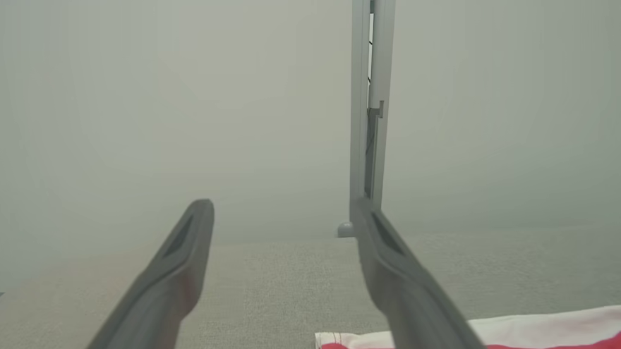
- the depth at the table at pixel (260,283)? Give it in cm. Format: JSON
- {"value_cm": 38.8}
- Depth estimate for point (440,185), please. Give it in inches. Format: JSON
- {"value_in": 28.9}
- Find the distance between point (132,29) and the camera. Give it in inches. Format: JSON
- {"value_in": 22.6}
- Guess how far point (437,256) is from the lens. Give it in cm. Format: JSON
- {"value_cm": 42.0}
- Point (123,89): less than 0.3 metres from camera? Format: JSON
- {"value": false}
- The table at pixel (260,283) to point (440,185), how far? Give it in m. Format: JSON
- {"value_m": 0.483}
